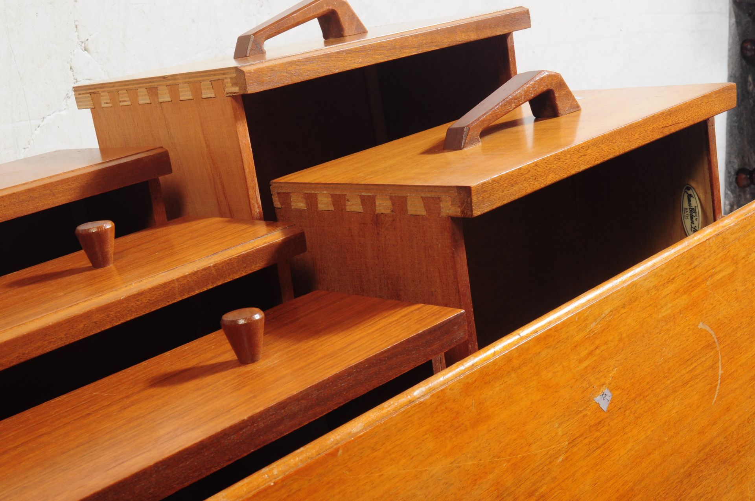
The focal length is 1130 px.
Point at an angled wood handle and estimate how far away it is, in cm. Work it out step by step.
Location: (509, 100)
Opposite edges: (446, 134), (566, 83)
Size in the image = sqrt((566 - 446)^2 + (134 - 83)^2) = 130 px
Physical size: about 9.6 cm
Distance from the camera = focal length * physical size / size in the image = 1130 * 9.6 / 130 = 83.4 cm
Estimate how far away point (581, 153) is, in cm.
77.2
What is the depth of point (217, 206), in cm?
85.1
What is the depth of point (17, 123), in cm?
105.1
